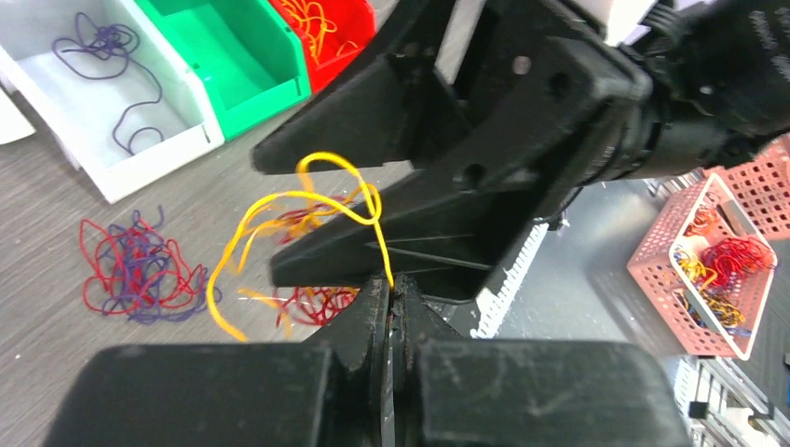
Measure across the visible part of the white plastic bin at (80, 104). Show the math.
Physical size ≈ 12.5 cm
Edges: (49, 125), (158, 32)
Size in pixels = sqrt((158 - 49)^2 + (125 - 32)^2) = 143 px
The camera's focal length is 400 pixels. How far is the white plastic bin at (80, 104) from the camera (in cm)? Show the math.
Depth = focal length * physical size / size in pixels = 400 * 12.5 / 143 = 35.0 cm
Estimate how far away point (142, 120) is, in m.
0.406
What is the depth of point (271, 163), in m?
0.178
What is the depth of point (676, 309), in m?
0.659
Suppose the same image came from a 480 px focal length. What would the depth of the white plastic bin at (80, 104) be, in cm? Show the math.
Depth = focal length * physical size / size in pixels = 480 * 12.5 / 143 = 42.0 cm
